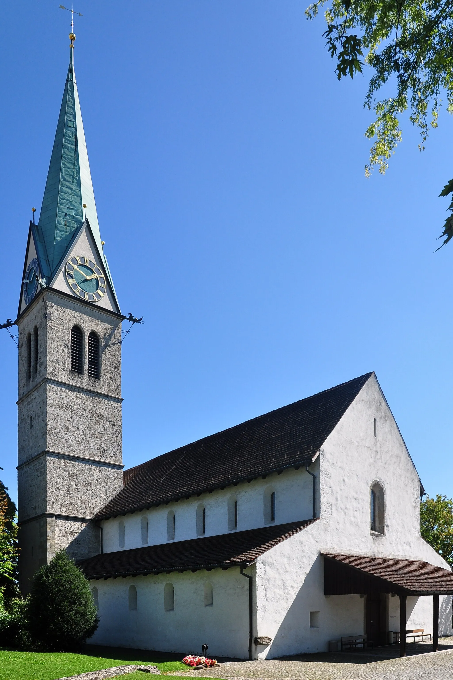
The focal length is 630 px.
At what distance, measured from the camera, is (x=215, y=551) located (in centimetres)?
2506

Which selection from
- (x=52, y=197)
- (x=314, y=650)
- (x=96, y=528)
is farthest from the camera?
(x=52, y=197)

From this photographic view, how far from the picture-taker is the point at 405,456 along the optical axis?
96.8ft

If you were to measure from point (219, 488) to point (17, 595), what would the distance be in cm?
1563

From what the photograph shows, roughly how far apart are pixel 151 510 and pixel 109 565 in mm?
3369

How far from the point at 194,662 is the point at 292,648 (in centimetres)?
417

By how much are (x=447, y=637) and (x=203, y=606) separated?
11219mm

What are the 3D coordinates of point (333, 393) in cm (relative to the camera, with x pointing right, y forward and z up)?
(491, 2902, -248)

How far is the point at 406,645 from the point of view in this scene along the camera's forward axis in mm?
24359

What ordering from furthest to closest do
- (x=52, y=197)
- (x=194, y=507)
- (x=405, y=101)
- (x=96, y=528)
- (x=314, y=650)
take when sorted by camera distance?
1. (x=52, y=197)
2. (x=96, y=528)
3. (x=194, y=507)
4. (x=314, y=650)
5. (x=405, y=101)

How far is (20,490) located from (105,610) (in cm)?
1025

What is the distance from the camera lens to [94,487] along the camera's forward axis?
121 ft

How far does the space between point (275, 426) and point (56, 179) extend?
2404 centimetres

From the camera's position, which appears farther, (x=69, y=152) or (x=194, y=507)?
(x=69, y=152)

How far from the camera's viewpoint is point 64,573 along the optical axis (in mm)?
25609

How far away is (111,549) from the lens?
35.1 metres

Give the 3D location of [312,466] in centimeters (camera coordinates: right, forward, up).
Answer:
(335, 2453, -492)

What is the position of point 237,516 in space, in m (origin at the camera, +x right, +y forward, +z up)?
(0.47, 27.41, -7.65)

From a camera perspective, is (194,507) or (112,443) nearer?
(194,507)

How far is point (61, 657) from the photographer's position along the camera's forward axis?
21750 mm

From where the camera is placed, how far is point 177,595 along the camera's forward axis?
25.4m

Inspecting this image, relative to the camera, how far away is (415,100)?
10.9 metres

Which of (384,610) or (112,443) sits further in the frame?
(112,443)
